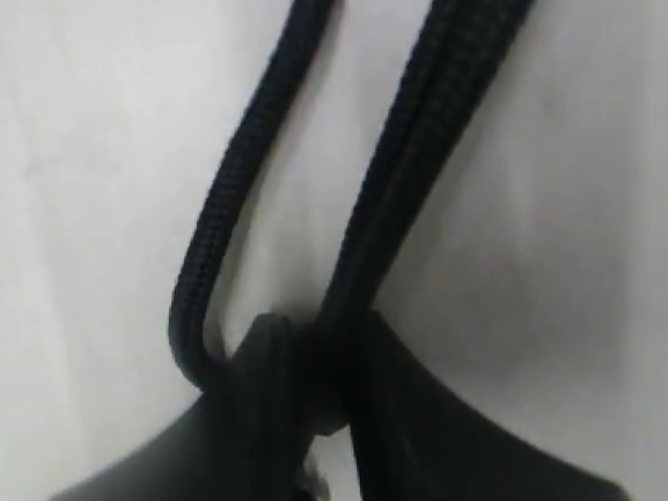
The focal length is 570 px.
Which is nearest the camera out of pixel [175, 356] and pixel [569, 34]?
pixel [569, 34]
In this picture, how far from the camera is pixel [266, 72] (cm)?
roughly 11.1cm
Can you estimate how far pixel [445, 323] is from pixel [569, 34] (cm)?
roughly 6.4cm
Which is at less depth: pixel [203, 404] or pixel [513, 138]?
pixel [203, 404]
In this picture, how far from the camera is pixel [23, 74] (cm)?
roughly 13.0cm
